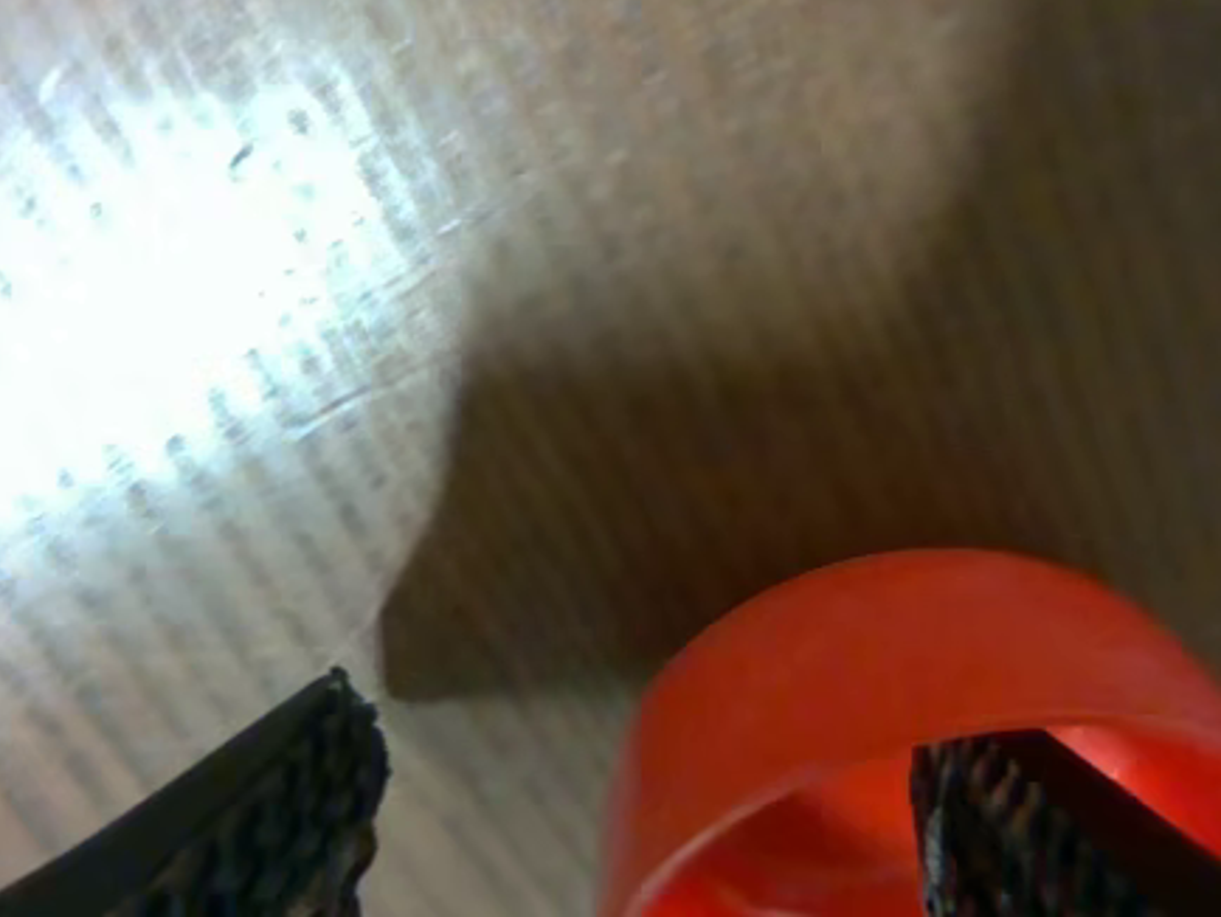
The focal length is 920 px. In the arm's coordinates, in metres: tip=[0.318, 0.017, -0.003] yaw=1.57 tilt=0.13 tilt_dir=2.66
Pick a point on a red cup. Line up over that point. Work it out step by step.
Red cup: at (912, 648)
Going straight down, the gripper lands at: (640, 734)
Offset right in the image ≈ 0.023 m
Offset up in the image ≈ 0.017 m
Image right, in the arm's axes = (cos(yaw), sin(yaw)) = (cos(1.57), sin(1.57)) = (0.001, 1.000)
Image up, in the arm's axes = (-sin(yaw), cos(yaw)) = (-1.000, 0.001)
Move = offset right * image right + offset up * image up = 0.023 * (0.001, 1.000) + 0.017 * (-1.000, 0.001) = (-0.017, 0.023) m
Goal = tip + move = (0.318, 0.017) + (-0.017, 0.023) = (0.301, 0.040) m
Length of the move = sqrt((-0.017)^2 + 0.023^2) = 0.029 m
Lined up already (within 0.02 m)? 0.029 >= 0.02, so no
